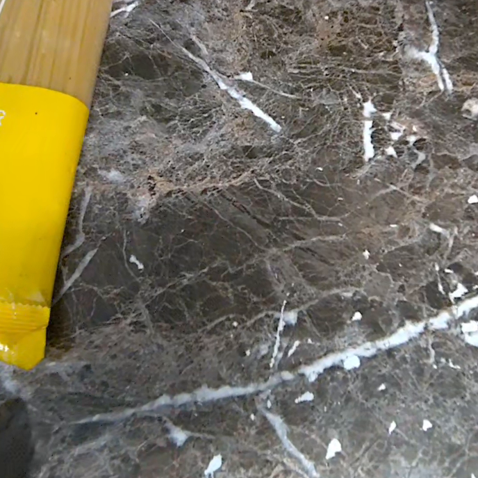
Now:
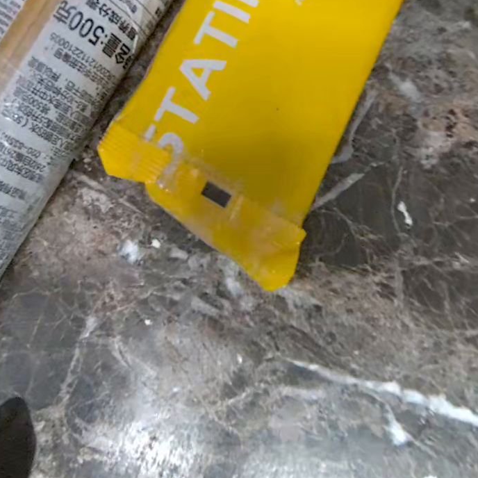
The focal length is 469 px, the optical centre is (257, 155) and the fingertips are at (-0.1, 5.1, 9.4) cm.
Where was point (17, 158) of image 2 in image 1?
out of view
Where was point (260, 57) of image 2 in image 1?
out of view
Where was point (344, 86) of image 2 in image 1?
[46, 190]
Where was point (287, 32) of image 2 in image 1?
out of view
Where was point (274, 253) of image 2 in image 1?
[23, 334]
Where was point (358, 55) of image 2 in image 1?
[51, 165]
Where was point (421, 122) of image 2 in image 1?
[130, 194]
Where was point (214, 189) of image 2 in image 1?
out of view
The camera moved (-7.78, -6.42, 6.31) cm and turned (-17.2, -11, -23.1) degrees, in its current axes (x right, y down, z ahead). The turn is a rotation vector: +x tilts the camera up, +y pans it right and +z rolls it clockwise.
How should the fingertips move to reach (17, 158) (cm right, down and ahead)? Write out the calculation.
In image 1: out of view, so can't triangulate
Estimated depth ≈ 17.3 cm
Right of the camera = (x − centre x) × depth ÷ focal length = (17 − 257) × 17.3 ÷ 469 = -8.9 cm
Down from the camera = (y − centre y) × depth ÷ focal length = (158 − 155) × 17.3 ÷ 469 = 0.1 cm
Offset = (right, down, depth) − fingertips = (-8.9, 0.1, 17.3) − (-0.1, 5.1, 9.4) = (-8.8, -5.0, 7.9) cm
Would closing now pinch that exact spot? no
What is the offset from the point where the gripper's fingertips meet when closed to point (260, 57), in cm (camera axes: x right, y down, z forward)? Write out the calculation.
In image 1: out of view, so can't triangulate
Estimated depth ≈ 17.1 cm
Right of the camera ≈ 0.1 cm
Down from the camera ≈ -3.3 cm
Offset = (right, down, depth) − fingertips = (0.1, -3.3, 17.1) − (-0.1, 5.1, 9.4) = (0.2, -8.4, 7.7) cm
Would closing now pinch that exact spot? no
